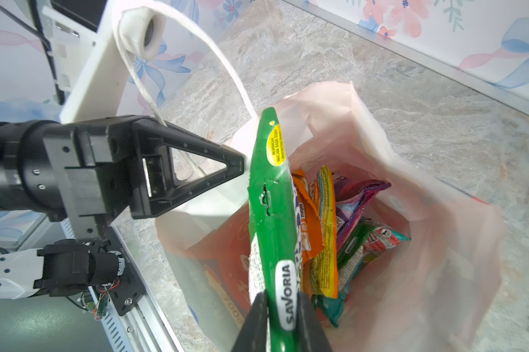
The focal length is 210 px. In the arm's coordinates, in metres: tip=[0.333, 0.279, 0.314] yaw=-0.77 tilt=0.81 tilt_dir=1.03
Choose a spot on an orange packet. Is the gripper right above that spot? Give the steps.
Orange packet: pixel (312, 240)
Where the gripper would land: (278, 304)
Offset right in the picture ~ 0.008 m
Offset up in the picture ~ 0.033 m
Picture right, in the arm's axes = (cos(yaw), sin(yaw)) = (cos(-0.77), sin(-0.77)) = (0.718, -0.696)
Picture up, in the arm's axes = (-sin(yaw), cos(yaw)) = (0.696, 0.718)
Move = offset right * picture right + offset up * picture up = 0.008 * (0.718, -0.696) + 0.033 * (0.696, 0.718) = (0.029, 0.018) m
New position = tip + move = (0.333, 0.279) + (0.029, 0.018) = (0.362, 0.297) m
Length of the move = sqrt(0.029**2 + 0.018**2) = 0.034 m
Lined up (within 0.02 m)? 0.034 >= 0.02, so no
